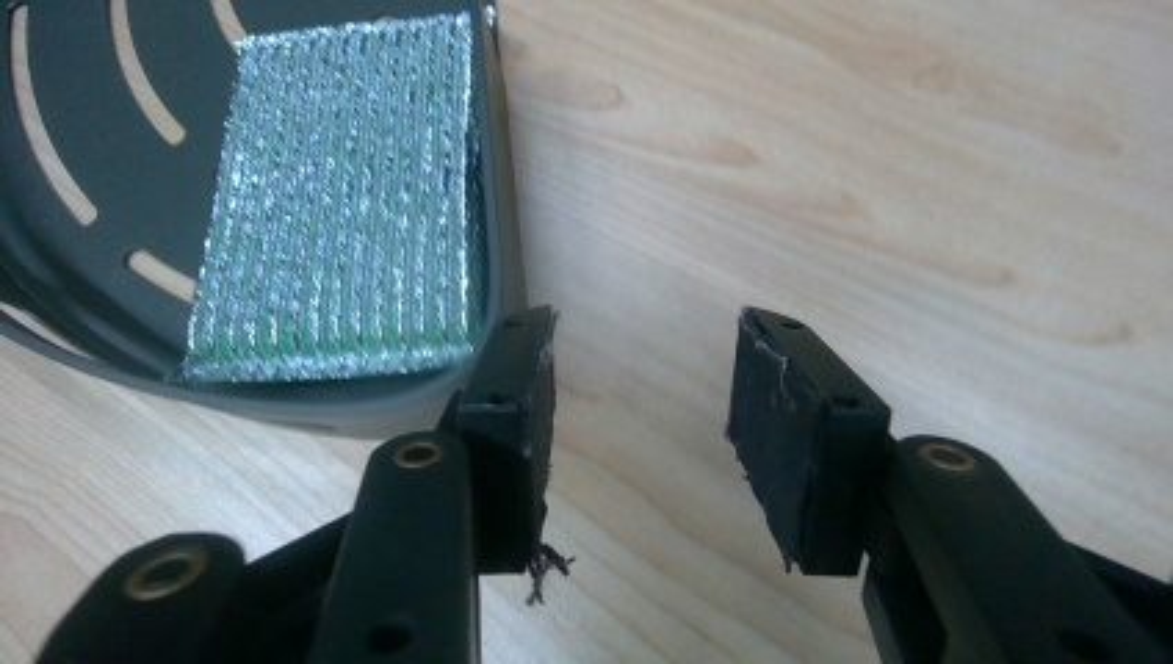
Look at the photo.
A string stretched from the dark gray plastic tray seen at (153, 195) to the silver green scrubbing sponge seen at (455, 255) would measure 12.7 cm.
